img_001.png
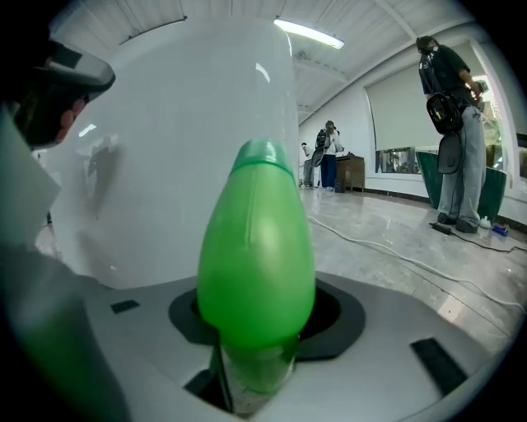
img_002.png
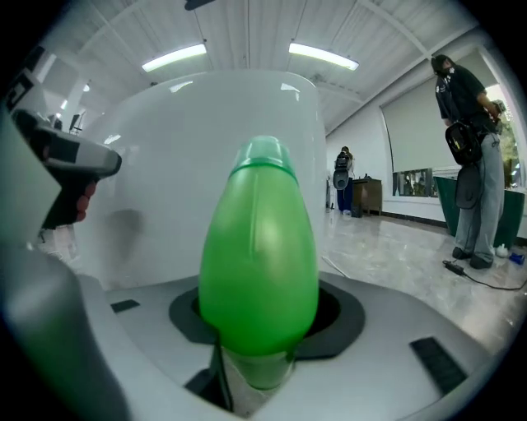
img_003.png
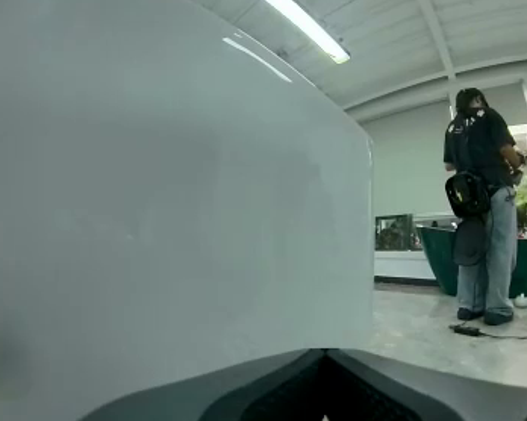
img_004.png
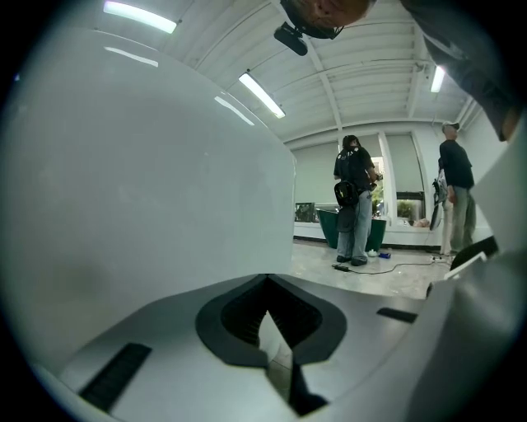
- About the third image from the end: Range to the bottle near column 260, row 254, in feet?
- 0.2 feet.
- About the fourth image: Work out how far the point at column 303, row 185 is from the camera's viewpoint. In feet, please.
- 10.7 feet.
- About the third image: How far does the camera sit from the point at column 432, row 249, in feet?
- 5.8 feet.
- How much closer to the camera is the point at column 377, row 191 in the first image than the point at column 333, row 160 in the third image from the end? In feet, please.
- 6.1 feet.
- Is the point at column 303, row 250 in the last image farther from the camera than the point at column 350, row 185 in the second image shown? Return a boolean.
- False
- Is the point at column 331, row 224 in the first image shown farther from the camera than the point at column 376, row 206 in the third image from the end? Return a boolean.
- False
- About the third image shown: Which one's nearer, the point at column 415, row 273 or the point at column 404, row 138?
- The point at column 415, row 273.
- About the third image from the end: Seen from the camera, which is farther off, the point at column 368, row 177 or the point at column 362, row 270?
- The point at column 368, row 177.
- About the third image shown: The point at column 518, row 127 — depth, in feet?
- 5.4 feet.
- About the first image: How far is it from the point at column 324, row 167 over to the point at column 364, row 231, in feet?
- 7.9 feet.
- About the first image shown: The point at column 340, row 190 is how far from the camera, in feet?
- 7.1 feet.
